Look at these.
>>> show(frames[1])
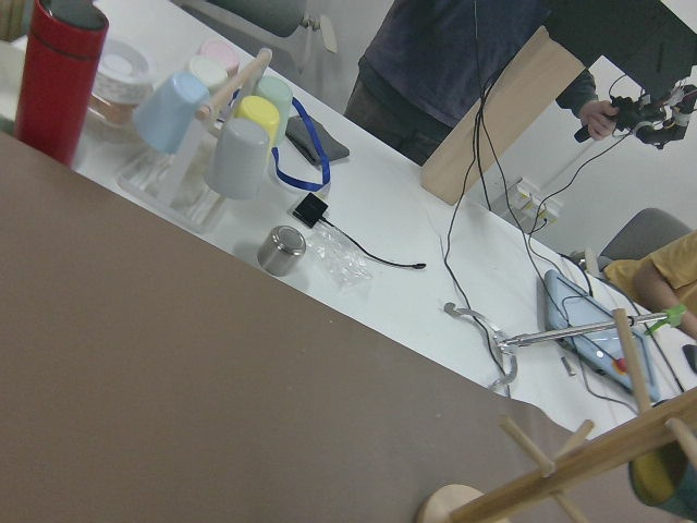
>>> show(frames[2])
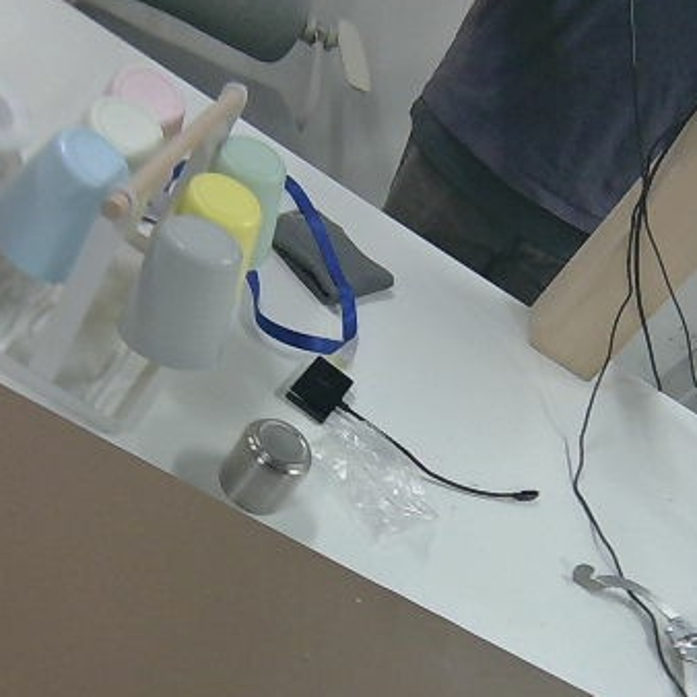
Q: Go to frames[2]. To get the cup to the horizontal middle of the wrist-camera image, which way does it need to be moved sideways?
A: right
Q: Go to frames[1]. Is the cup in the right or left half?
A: left
